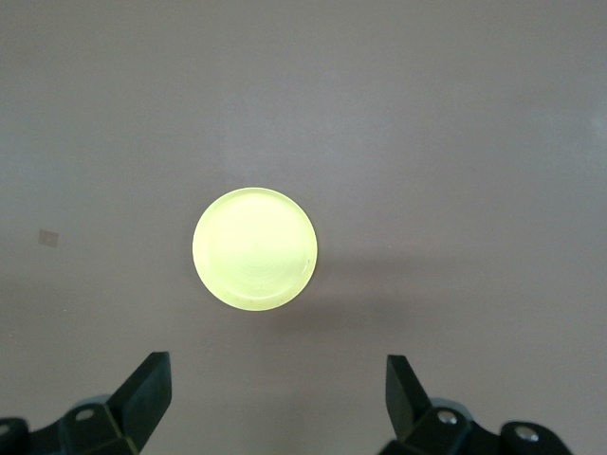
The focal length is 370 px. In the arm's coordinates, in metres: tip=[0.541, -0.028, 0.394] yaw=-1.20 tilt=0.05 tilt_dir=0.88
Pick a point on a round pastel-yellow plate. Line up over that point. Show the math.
Round pastel-yellow plate: pixel (253, 245)
Spot straight below the gripper: (302, 248)
Offset right in the image ≈ -0.075 m
Offset up in the image ≈ 0.004 m
Image right, in the arm's axes = (cos(yaw), sin(yaw)) = (cos(-1.20), sin(-1.20)) = (0.362, -0.932)
Image up, in the arm's axes = (-sin(yaw), cos(yaw)) = (0.932, 0.362)
Move = offset right × image right + offset up × image up = -0.075 × (0.362, -0.932) + 0.004 × (0.932, 0.362) = (-0.023, 0.071) m
New position = tip + move = (0.541, -0.028) + (-0.023, 0.071) = (0.518, 0.043) m
Distance to move = √((-0.023)² + 0.071²) = 0.075 m
Lined up to begin with (within 0.02 m)? 0.075 ≥ 0.02, so no
